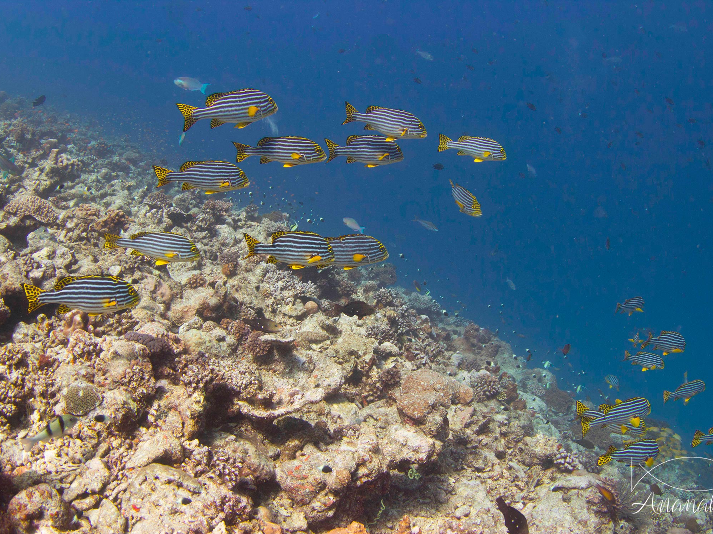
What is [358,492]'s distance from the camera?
4.24 meters

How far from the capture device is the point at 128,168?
19.2 meters

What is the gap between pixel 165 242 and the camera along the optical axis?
442cm

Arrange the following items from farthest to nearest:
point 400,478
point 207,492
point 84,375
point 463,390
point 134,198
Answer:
1. point 134,198
2. point 463,390
3. point 400,478
4. point 84,375
5. point 207,492

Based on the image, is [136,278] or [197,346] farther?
[136,278]

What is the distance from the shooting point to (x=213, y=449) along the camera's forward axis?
3672mm

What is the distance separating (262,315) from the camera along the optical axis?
274 inches

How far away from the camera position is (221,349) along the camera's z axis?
18.0 ft

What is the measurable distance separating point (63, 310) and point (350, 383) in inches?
191

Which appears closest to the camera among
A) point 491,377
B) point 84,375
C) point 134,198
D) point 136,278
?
point 84,375

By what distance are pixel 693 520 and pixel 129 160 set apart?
30.1 m

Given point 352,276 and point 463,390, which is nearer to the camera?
point 463,390

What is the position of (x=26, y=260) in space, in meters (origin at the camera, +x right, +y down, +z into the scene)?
(-6.44, -0.13, 6.16)

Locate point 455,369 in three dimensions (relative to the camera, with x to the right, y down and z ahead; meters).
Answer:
(3.09, 3.22, 10.37)

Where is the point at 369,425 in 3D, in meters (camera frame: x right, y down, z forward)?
(0.22, 2.76, 5.70)

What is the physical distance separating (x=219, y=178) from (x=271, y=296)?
12.4ft

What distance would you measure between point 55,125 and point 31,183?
2033 centimetres

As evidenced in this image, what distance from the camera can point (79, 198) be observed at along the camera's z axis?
38.2ft

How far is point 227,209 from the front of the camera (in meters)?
11.6

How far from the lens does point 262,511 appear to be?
3.55m

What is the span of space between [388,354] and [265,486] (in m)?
4.35

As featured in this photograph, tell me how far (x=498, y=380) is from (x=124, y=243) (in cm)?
1112

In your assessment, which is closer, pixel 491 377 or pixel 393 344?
pixel 393 344
